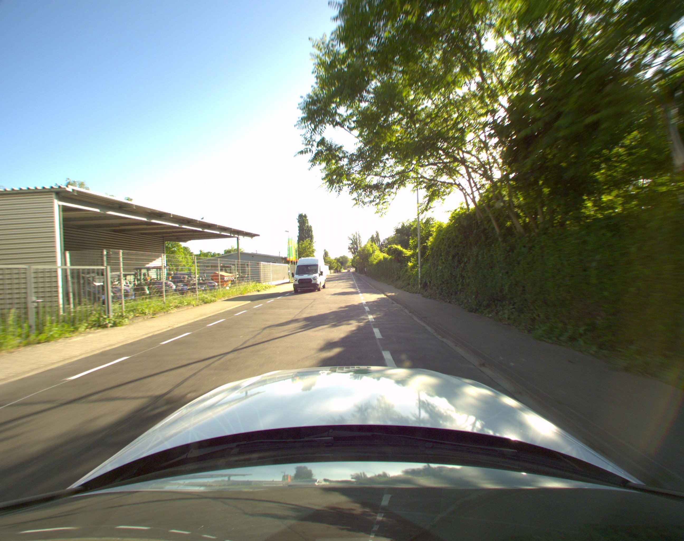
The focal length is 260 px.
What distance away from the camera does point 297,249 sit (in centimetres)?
4481

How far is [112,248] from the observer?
19.0m

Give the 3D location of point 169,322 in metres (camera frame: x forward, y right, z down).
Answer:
(9.53, -6.61, 1.95)

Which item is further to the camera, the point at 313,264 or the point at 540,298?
the point at 313,264

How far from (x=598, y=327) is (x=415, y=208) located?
827cm

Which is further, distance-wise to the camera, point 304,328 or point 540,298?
point 304,328

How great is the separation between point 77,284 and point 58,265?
2303mm

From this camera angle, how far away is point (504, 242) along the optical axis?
675 centimetres

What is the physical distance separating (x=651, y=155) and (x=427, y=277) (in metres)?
11.0

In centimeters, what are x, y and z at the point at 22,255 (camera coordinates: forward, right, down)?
(925, -1172, -48)

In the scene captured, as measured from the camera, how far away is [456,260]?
9404 mm

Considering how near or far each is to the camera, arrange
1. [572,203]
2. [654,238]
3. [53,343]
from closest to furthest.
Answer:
[654,238] < [572,203] < [53,343]

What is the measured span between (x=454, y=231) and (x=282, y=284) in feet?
86.1

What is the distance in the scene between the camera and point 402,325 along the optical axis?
714cm

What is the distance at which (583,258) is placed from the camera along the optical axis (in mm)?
4285

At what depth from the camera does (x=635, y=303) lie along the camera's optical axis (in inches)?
136

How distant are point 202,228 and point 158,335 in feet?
42.2

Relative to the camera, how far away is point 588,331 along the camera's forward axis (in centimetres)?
423

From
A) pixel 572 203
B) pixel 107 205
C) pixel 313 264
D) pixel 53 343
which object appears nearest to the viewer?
pixel 572 203

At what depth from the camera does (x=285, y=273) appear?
3517 centimetres

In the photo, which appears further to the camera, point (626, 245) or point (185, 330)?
point (185, 330)

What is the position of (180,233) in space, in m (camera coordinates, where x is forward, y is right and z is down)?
(21.77, -14.11, -3.00)

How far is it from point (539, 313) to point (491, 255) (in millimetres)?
2209
